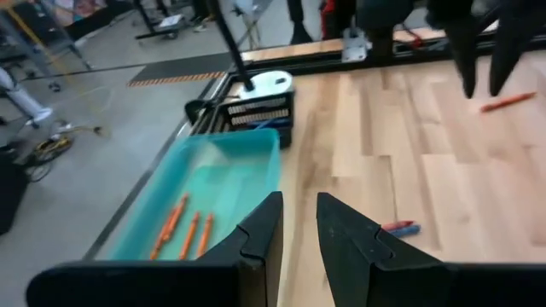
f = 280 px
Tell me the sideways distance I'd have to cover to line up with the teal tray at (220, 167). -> 11.0 centimetres to the left
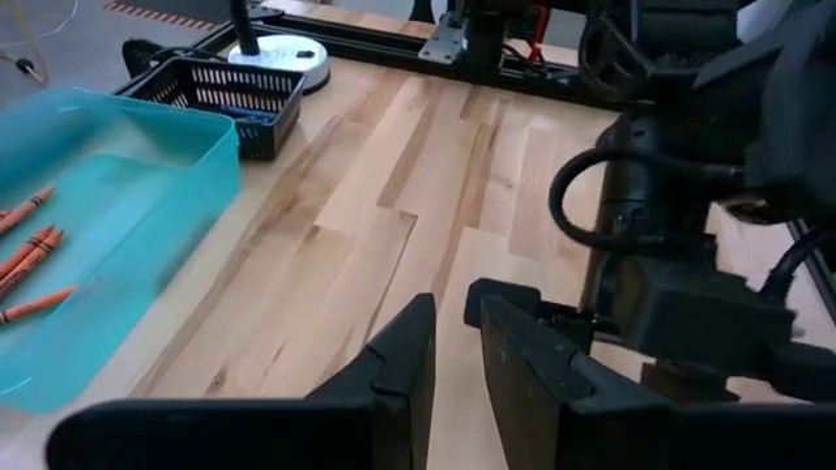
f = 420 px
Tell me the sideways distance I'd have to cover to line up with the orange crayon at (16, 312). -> 29.4 centimetres to the left
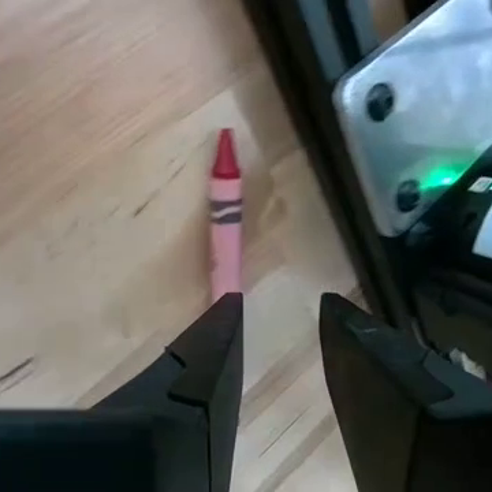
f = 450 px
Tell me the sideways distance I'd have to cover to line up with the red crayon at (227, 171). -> 1.7 centimetres to the left
